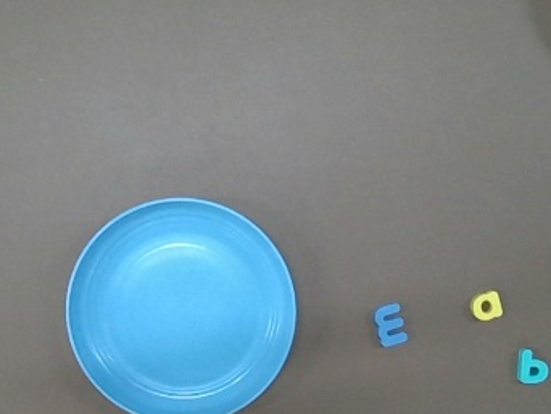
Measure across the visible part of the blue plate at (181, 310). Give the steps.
True size ≈ 19.7 cm
Opposite edges: (66, 311), (295, 311)
Size in pixels = 295 − 66 = 229 px
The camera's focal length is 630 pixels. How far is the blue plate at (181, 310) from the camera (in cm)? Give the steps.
Distance = focal length × true size / size in pixels = 630 × 19.7 / 229 = 54.2 cm
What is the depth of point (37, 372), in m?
0.566
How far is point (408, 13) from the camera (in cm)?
53.4
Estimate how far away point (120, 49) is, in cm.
53.6
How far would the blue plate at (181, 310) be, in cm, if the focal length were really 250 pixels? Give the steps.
Distance = focal length × true size / size in pixels = 250 × 19.7 / 229 = 21.5 cm
